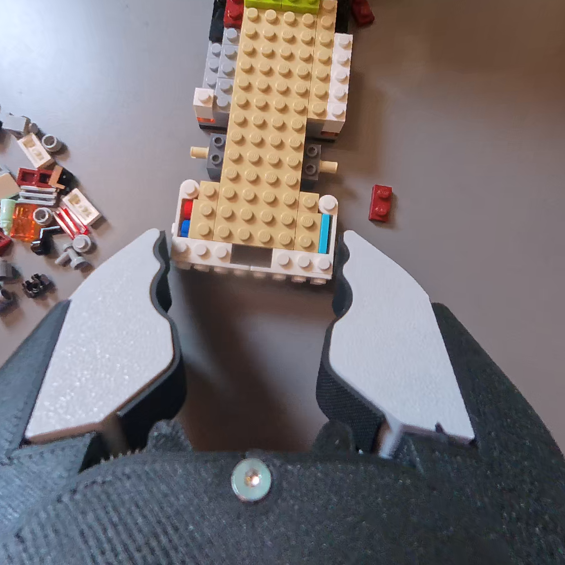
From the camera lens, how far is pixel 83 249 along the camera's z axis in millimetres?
137

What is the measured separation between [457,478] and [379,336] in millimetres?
31

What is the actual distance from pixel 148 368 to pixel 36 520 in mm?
29

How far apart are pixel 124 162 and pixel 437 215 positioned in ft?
0.486

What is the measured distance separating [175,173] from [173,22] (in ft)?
0.260

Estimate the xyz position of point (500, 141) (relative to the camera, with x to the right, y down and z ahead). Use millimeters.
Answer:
(102, -68, 162)

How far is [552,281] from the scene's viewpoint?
160mm

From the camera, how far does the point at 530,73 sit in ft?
0.540

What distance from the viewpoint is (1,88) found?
0.456 feet

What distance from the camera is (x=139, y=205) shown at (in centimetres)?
14.4

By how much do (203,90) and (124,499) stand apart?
13.8 centimetres

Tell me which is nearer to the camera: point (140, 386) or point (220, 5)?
point (140, 386)

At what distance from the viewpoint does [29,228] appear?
5.33 inches

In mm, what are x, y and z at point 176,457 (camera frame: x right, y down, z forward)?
(-17, 27, 53)

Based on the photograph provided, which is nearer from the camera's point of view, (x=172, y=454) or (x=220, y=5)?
(x=172, y=454)

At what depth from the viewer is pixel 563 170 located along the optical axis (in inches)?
6.44

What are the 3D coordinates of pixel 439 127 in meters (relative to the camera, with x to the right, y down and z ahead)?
(0.074, -0.075, 0.159)

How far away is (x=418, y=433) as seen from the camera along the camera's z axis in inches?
2.60

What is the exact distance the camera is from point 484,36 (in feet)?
0.537

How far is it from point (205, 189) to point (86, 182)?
0.208 ft
